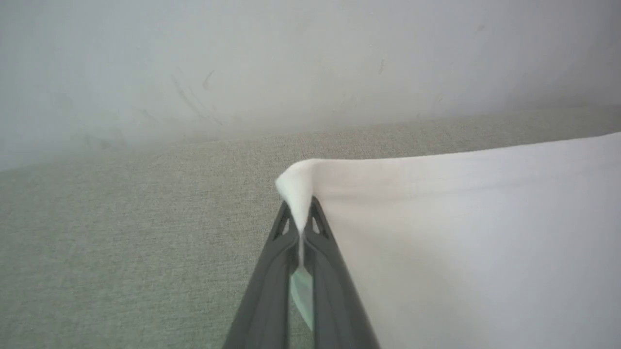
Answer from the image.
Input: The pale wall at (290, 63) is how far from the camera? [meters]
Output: around 0.277 m
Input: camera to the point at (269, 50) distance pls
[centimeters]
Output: around 26.1 cm
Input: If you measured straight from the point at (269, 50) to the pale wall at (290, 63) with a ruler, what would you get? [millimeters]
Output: around 28 mm
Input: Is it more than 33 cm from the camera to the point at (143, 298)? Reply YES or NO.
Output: NO
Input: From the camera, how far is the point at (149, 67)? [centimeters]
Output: around 25.8 cm
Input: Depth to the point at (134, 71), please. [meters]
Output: around 0.259 m
